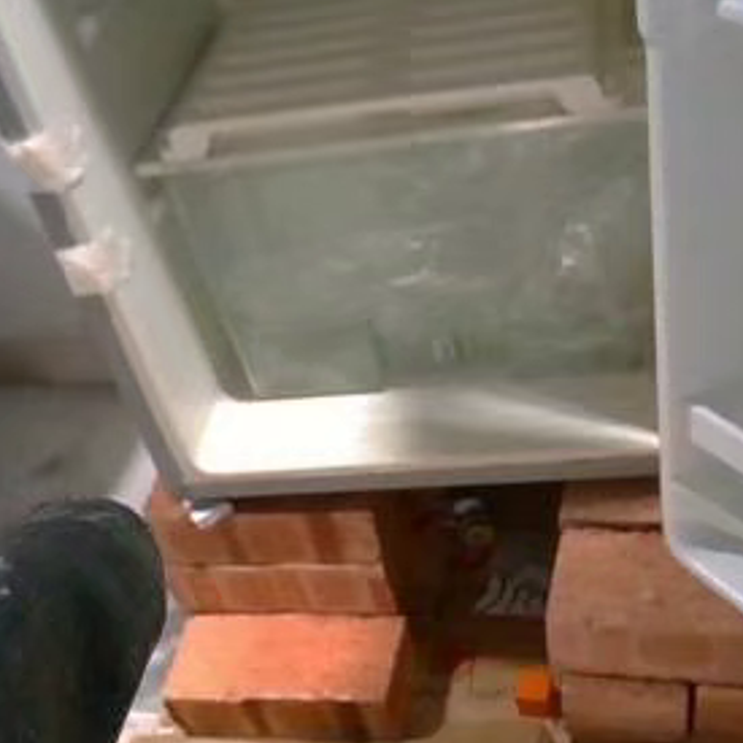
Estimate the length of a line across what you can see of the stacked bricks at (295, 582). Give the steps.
Real size ≈ 21.5 cm
Edge pixels: (292, 735), (297, 497)
Apparent size = √((297 - 292)² + (735 - 497)²) = 238 px
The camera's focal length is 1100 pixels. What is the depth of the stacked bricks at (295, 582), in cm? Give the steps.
Distance from the camera = focal length · real size / apparent size = 1100 · 21.5 / 238 = 99.4 cm
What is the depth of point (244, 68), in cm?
83.3
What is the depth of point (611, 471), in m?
0.839
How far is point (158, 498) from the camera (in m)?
0.952
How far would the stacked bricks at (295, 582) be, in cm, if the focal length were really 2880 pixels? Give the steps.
Distance from the camera = focal length · real size / apparent size = 2880 · 21.5 / 238 = 260.2 cm
